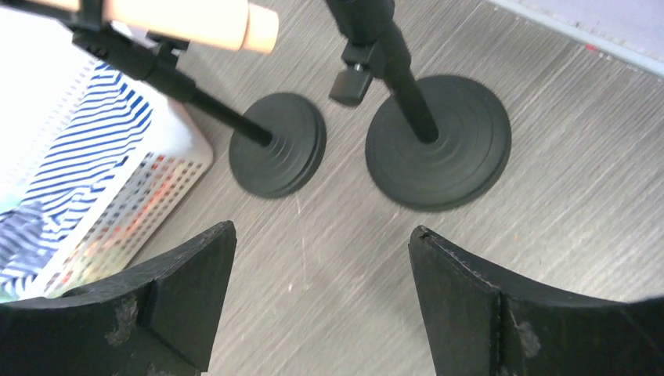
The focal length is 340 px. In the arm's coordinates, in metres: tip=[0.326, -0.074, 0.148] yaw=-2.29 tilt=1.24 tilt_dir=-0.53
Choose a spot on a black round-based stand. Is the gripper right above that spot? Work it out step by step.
Black round-based stand: at (432, 175)
Spot straight below the gripper: (407, 263)
Gap right in the picture ≈ 0.029 m
Gap up in the picture ≈ 0.061 m
Picture right, in the arm's axes = (cos(yaw), sin(yaw)) = (cos(-2.29), sin(-2.29)) = (-0.659, -0.752)
Picture up, in the arm's axes = (-sin(yaw), cos(yaw)) = (0.752, -0.659)
Move = gap right · picture right + gap up · picture up = 0.029 · (-0.659, -0.752) + 0.061 · (0.752, -0.659) = (0.027, -0.062) m
New position = tip + move = (0.326, -0.074) + (0.027, -0.062) = (0.353, -0.136) m
Length of the move = √(0.027² + (-0.062)²) = 0.068 m
Lined up (within 0.02 m)? 0.068 ≥ 0.02, so no
